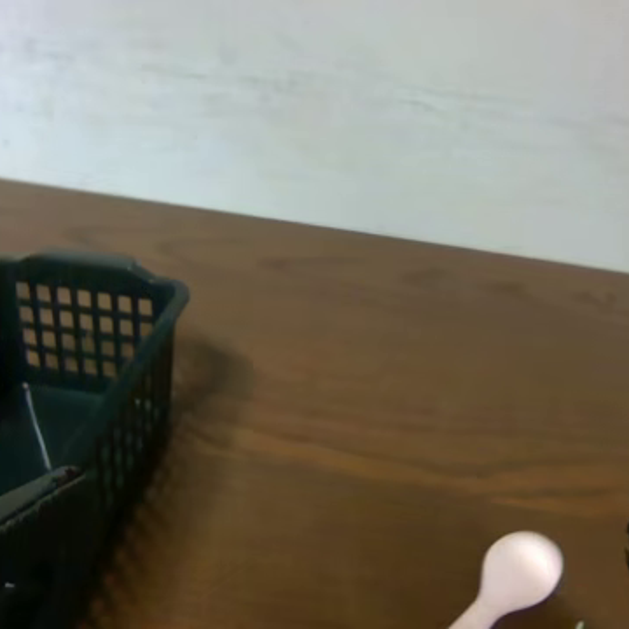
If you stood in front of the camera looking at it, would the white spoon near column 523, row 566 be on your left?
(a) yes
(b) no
a
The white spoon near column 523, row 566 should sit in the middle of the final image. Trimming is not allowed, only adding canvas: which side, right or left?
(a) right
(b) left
a
